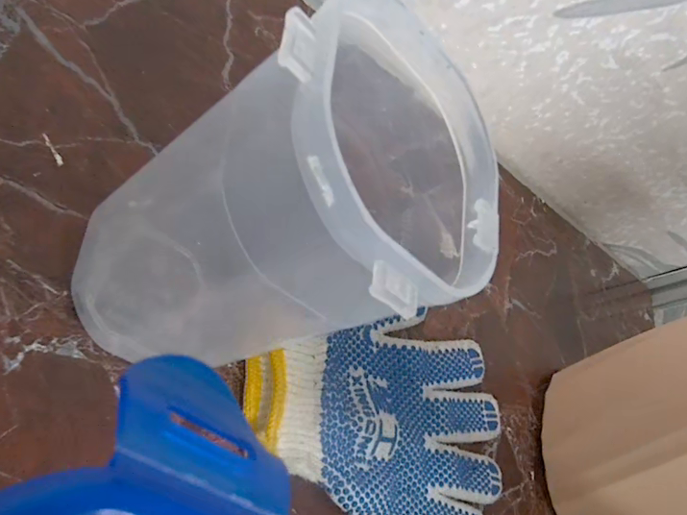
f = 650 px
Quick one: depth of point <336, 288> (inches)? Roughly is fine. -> The depth is 7 in.
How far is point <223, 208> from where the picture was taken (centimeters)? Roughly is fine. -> Roughly 18 cm from the viewpoint.
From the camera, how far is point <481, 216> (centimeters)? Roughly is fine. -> The camera is 20 cm from point <481, 216>.
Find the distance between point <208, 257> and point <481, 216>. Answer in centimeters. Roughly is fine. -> ~8 cm
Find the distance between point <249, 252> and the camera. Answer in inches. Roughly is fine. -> Its depth is about 7 in.
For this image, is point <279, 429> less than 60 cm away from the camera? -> Yep
